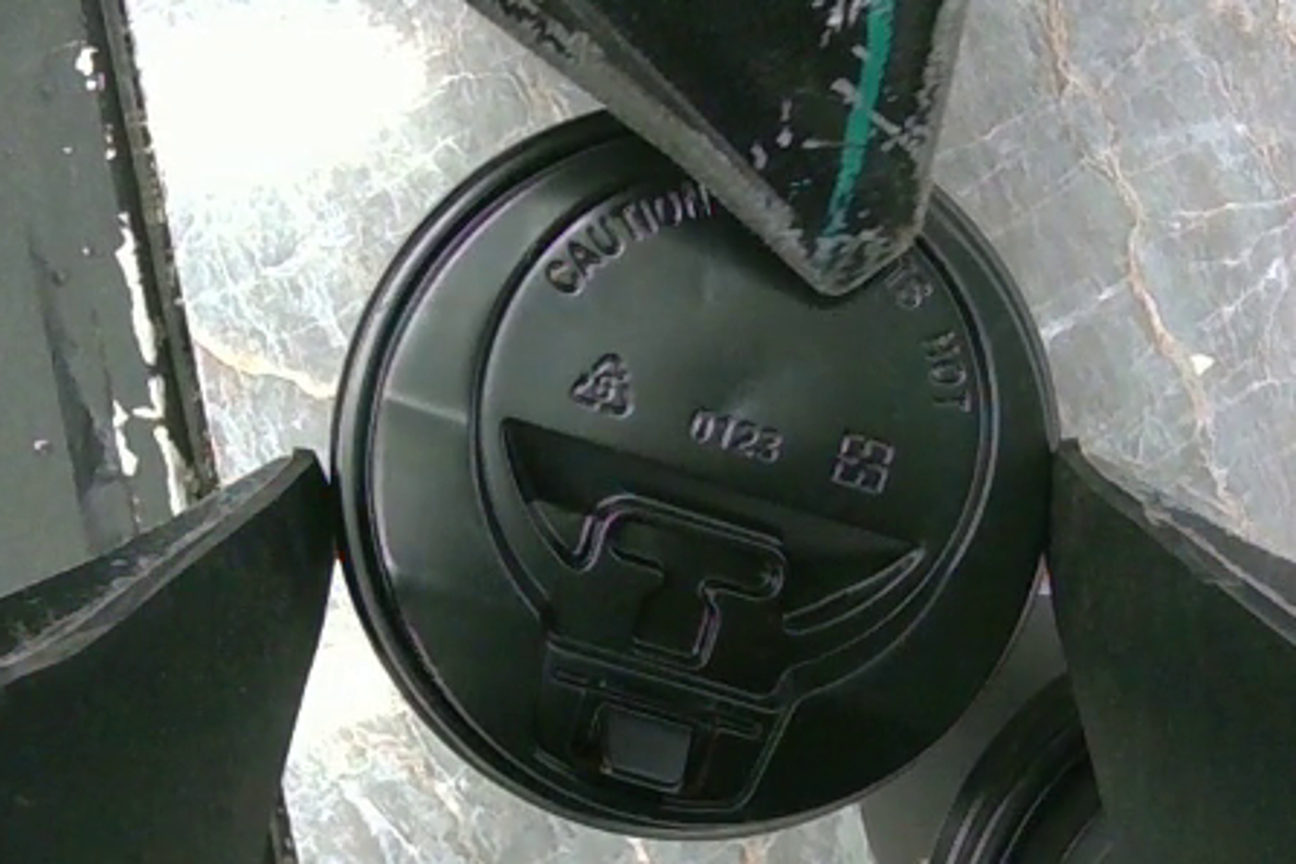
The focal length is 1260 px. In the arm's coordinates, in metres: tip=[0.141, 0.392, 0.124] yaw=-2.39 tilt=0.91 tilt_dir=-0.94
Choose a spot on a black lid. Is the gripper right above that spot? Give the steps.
Black lid: at (691, 468)
Where the gripper would land: (685, 481)
Gap right in the picture ≈ 0.000 m
Gap up in the picture ≈ 0.003 m
Picture right, in the arm's axes = (cos(yaw), sin(yaw)) = (cos(-2.39), sin(-2.39)) = (-0.731, -0.683)
Picture up, in the arm's axes = (-sin(yaw), cos(yaw)) = (0.683, -0.731)
Move = gap right * picture right + gap up * picture up = 0.000 * (-0.731, -0.683) + 0.003 * (0.683, -0.731) = (0.002, -0.002) m
New position = tip + move = (0.141, 0.392) + (0.002, -0.002) = (0.143, 0.390) m
Distance to move = sqrt(0.002^2 + (-0.002)^2) = 0.003 m
Lined up (within 0.02 m)? 0.003 < 0.02, so yes
